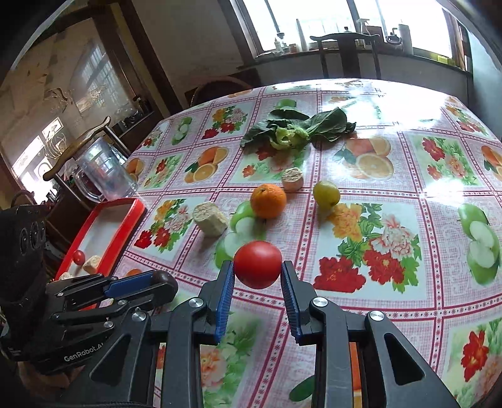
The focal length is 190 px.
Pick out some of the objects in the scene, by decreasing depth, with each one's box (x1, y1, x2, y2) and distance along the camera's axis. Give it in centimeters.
dark wooden chair: [190, 76, 253, 107]; 141.4 cm
orange fruit: [197, 146, 220, 166]; 32.6 cm
orange fruit: [213, 147, 229, 164]; 31.6 cm
orange fruit: [184, 172, 194, 184]; 30.5 cm
orange fruit: [193, 163, 217, 181]; 30.0 cm
clear plastic pitcher: [75, 137, 137, 202]; 27.9 cm
green leafy vegetable: [240, 105, 356, 150]; 26.9 cm
orange fruit: [345, 138, 374, 157]; 21.6 cm
orange fruit: [369, 137, 391, 156]; 20.0 cm
beige food chunk: [281, 167, 304, 192]; 19.9 cm
orange fruit: [356, 153, 394, 179]; 19.3 cm
beige food chunk: [192, 202, 229, 237]; 18.0 cm
orange fruit: [250, 184, 287, 219]; 17.9 cm
red cherry tomato: [233, 241, 282, 289]; 11.1 cm

